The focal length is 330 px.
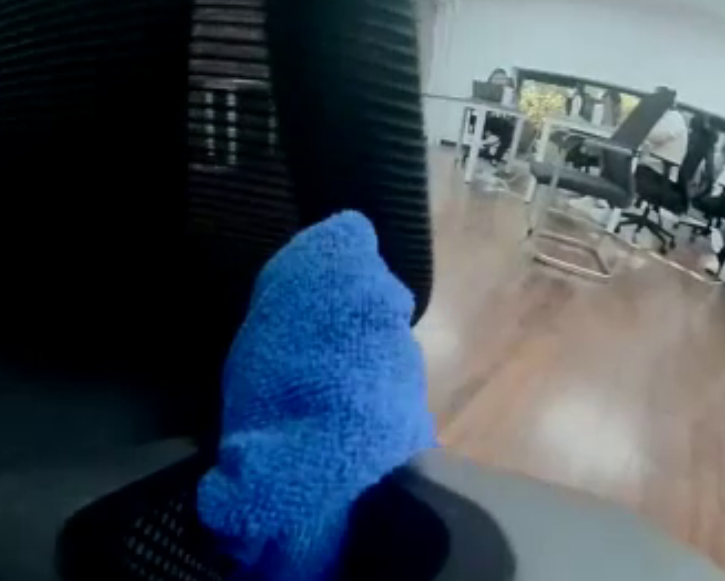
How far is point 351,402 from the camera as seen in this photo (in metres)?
0.080

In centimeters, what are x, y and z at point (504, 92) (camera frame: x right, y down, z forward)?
(133.8, -173.2, 270.8)

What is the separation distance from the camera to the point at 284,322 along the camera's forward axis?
0.085 m

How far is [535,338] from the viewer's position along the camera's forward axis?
1246 millimetres

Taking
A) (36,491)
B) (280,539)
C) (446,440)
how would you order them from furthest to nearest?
(446,440)
(280,539)
(36,491)

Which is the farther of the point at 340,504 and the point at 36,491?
the point at 340,504

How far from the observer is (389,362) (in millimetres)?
88

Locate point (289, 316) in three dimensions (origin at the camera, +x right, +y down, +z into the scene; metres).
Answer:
(-0.019, 0.007, 0.085)

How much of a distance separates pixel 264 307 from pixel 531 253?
2083mm

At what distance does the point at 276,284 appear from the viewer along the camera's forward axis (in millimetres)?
89

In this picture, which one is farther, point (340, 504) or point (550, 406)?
point (550, 406)

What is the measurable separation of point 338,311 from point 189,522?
7.0 centimetres

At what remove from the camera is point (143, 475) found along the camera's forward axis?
0.196 feet

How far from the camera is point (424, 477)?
2.95 inches

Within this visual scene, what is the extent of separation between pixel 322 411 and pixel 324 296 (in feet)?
0.094

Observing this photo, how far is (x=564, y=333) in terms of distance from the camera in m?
1.298

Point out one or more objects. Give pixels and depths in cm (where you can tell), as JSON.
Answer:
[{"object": "cloth", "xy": [318, 391], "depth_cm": 8.0}, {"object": "black mesh backrest", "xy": [18, 36]}]

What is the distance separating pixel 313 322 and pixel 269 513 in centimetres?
4.8
